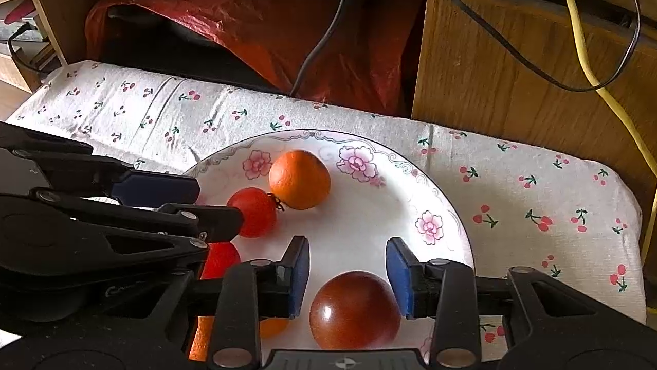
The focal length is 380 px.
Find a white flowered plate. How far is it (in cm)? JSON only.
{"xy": [381, 198], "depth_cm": 22.2}
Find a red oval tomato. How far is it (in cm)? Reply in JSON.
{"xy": [355, 314], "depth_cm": 13.8}
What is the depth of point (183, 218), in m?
0.14
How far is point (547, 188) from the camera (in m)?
0.23
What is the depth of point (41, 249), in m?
0.07
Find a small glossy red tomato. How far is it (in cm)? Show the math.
Position in the image: (258, 207)
Opposite edges: (244, 188), (264, 235)
Size in the image = sqrt((264 - 244)^2 + (235 - 188)^2) = 51 px
Physical size ≈ 2.9 cm
Depth = focal length * physical size / size in the image = 380 * 2.9 / 51 = 21.6 cm
